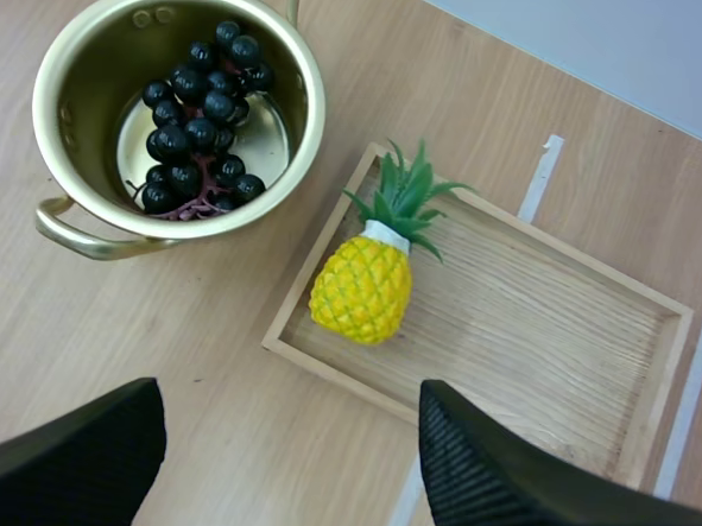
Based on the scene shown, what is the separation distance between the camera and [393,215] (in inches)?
11.17

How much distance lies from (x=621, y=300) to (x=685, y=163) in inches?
5.49

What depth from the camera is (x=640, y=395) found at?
1.068 feet

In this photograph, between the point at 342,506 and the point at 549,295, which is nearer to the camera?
the point at 342,506

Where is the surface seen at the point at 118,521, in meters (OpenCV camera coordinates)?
(-0.048, 0.054, 0.093)

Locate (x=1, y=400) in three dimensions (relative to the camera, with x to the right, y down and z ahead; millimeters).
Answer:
(-225, 89, 290)

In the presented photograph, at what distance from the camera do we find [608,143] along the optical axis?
378mm

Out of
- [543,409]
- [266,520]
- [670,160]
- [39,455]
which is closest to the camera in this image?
[39,455]

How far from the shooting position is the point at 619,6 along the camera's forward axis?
0.406 metres

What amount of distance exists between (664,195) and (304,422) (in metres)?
0.333

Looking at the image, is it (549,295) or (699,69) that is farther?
(699,69)

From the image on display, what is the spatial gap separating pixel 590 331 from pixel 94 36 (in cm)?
38.2

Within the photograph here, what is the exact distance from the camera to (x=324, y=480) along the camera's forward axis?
0.988 feet

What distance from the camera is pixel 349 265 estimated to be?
0.269 meters

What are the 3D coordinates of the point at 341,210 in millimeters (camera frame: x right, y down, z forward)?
(-7, -35, 315)

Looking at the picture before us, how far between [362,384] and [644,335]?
21.3cm

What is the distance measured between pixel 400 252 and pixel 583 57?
0.251m

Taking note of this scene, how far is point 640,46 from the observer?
0.395 metres

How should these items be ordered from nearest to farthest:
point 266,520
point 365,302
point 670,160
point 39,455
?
point 39,455 < point 365,302 < point 266,520 < point 670,160

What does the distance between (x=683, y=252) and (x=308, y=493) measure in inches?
13.30

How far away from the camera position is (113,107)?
31.7cm

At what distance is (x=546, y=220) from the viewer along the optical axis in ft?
1.174

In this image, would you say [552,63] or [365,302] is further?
[552,63]
